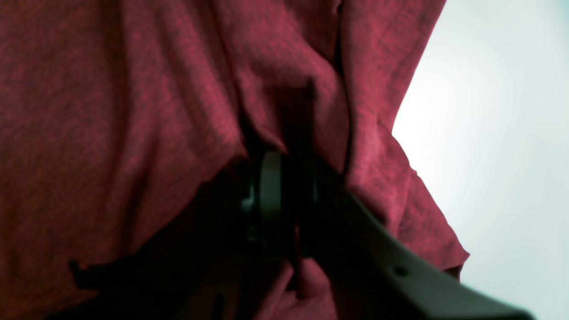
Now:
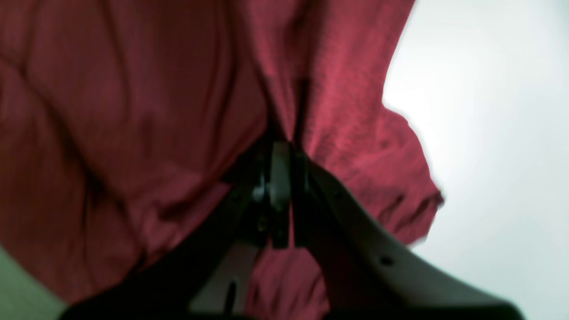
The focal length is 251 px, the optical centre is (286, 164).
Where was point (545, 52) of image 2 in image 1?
[559, 70]
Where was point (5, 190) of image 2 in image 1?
out of view
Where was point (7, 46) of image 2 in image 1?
out of view
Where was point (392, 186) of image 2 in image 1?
hidden
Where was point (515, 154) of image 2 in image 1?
[524, 191]
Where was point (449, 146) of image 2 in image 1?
[452, 188]
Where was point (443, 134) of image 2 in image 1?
[444, 174]
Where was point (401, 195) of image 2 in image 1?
hidden
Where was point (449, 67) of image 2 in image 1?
[452, 91]
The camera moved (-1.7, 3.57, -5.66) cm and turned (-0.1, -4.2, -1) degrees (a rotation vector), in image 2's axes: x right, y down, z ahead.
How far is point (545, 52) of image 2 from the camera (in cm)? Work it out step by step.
Same point in image 1: (559, 70)
Lens distortion: too large to triangulate
Estimated depth ~ 23.1 cm
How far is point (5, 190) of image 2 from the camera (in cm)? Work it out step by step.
Same point in image 1: out of view, so can't triangulate
Estimated depth ~ 14.3 cm
